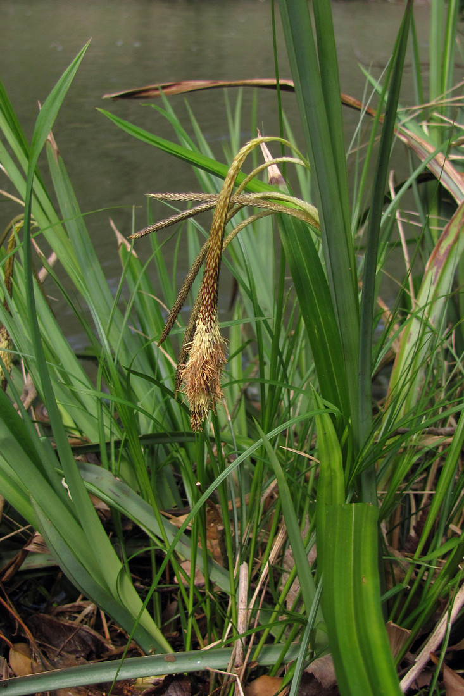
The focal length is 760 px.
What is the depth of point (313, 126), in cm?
45.4
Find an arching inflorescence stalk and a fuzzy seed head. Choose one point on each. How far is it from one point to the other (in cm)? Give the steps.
Arching inflorescence stalk: at (205, 305), depth: about 43.4 cm
Fuzzy seed head: at (204, 371), depth: about 43.8 cm
Gap in the image plane: about 3.7 cm
Depth gap = 43.8 - 43.4 = 0.4 cm
Distance = sqrt(gap in the image plane^2 + depth gap^2) = sqrt(3.7^2 + 0.4^2) = 3.7 cm
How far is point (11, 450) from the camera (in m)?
0.570
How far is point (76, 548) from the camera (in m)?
0.594
